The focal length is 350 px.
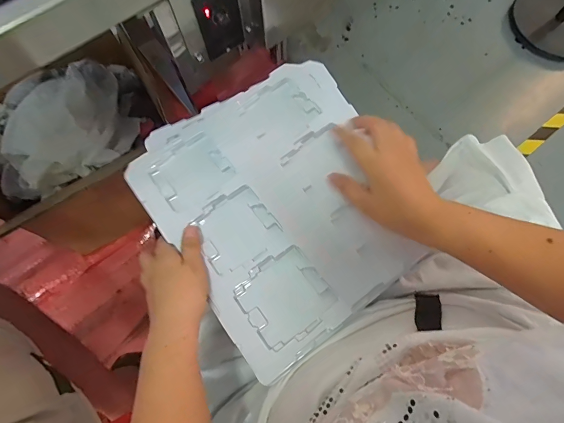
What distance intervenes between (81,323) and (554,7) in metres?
1.849

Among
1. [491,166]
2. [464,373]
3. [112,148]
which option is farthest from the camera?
[112,148]

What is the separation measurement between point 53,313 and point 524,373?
1064mm

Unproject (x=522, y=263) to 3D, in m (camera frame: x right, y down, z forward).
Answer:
(0.213, 0.046, 0.297)

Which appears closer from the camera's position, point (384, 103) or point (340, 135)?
point (340, 135)

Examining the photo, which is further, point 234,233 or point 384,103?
point 384,103

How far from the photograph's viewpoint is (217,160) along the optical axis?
461 millimetres

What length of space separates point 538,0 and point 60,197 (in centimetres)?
165.1

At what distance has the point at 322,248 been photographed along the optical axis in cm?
40.0

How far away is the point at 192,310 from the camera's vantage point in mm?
340

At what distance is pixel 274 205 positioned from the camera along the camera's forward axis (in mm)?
424

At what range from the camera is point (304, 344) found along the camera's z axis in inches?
14.40

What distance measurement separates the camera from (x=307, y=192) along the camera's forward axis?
425mm

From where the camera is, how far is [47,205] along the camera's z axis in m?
0.737

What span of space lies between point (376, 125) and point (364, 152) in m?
0.040

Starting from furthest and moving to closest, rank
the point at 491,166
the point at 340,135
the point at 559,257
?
the point at 491,166 → the point at 340,135 → the point at 559,257

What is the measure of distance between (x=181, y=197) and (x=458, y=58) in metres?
1.177

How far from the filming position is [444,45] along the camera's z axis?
1.223 meters

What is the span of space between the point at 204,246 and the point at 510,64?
1.321 m

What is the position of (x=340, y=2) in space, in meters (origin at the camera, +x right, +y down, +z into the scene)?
(0.205, -0.730, 1.217)

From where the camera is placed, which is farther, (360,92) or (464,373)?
(360,92)

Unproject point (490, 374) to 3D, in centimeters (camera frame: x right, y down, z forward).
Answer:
(11.9, 9.3, 19.2)

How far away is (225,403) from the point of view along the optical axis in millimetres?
429
